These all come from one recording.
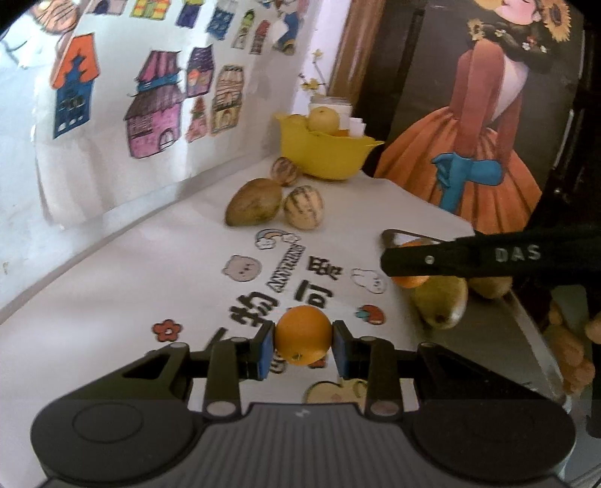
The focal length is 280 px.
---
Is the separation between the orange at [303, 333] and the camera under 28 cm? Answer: yes
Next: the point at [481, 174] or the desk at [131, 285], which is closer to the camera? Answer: the desk at [131, 285]
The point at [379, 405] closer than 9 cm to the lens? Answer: yes
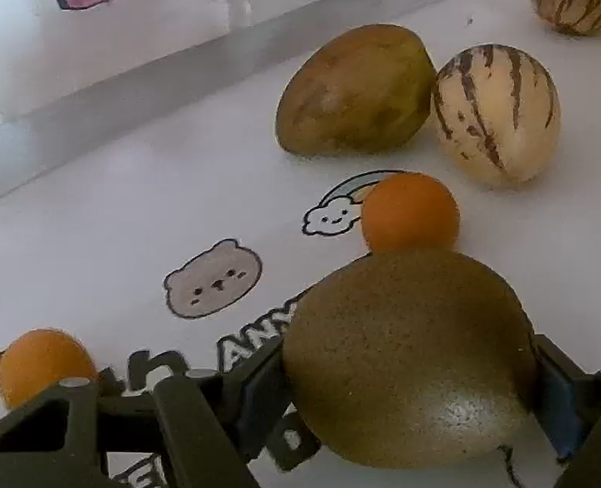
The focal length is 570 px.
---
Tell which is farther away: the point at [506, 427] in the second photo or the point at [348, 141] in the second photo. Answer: the point at [348, 141] in the second photo
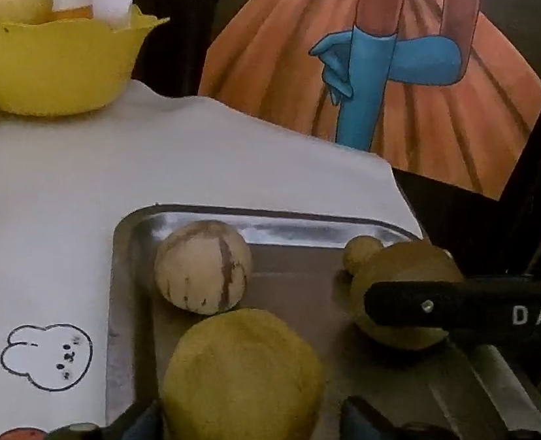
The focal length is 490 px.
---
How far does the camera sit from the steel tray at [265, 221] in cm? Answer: ~31.0 cm
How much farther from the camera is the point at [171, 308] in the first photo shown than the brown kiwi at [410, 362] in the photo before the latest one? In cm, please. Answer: 8.6 cm
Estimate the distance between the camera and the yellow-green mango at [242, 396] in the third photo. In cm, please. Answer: ~12.0 cm
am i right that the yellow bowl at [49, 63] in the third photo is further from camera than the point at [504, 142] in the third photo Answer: no
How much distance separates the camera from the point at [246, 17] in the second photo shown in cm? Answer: ~29.0 cm
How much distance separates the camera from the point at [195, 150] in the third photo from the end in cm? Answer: ~31.0 cm
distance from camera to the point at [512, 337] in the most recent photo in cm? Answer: ~13.7 cm
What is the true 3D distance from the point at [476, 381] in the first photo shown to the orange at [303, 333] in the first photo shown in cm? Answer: ~8.8 cm
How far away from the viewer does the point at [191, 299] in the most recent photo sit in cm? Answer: ~22.1 cm
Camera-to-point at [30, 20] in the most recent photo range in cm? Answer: ~32.6 cm
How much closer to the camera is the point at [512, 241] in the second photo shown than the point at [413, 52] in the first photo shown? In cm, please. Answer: 41.1 cm
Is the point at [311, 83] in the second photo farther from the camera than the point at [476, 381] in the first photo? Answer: yes
